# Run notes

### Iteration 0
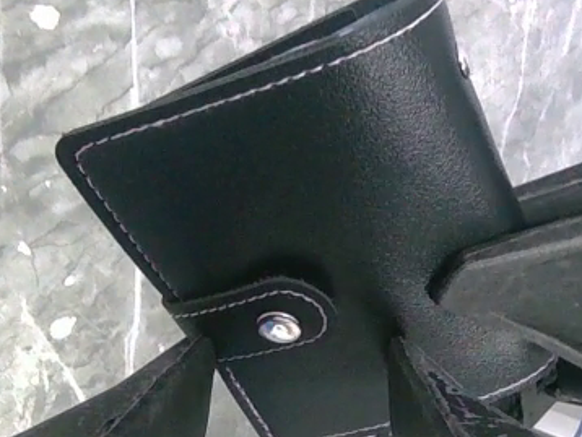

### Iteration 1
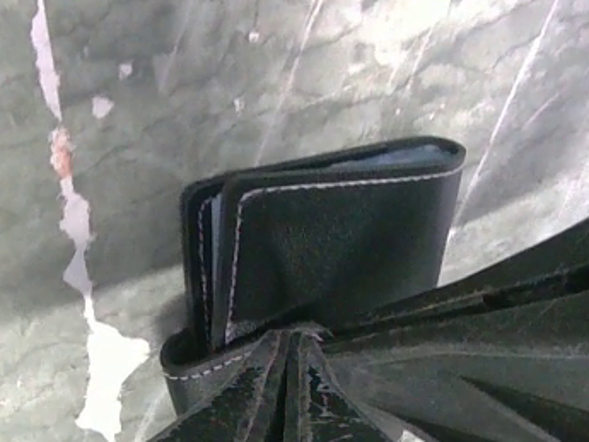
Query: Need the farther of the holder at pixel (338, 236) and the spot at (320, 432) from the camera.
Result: The holder at pixel (338, 236).
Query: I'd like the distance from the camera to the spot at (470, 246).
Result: 22.2 centimeters.
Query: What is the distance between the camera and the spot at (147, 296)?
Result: 16.2 centimeters.
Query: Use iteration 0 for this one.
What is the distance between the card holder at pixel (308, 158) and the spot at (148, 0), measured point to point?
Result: 12.2 centimeters.
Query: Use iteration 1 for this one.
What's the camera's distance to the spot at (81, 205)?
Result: 14.3 centimeters.
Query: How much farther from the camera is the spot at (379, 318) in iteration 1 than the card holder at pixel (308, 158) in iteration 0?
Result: 4.0 centimeters.
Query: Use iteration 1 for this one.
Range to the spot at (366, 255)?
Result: 15.4 centimeters.
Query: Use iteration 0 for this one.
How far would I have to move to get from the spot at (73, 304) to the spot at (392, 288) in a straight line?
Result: 11.9 centimeters.
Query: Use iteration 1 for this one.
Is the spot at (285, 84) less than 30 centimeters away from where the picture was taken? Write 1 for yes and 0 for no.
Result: 1
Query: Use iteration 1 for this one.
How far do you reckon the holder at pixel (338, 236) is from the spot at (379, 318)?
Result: 2.4 centimeters.
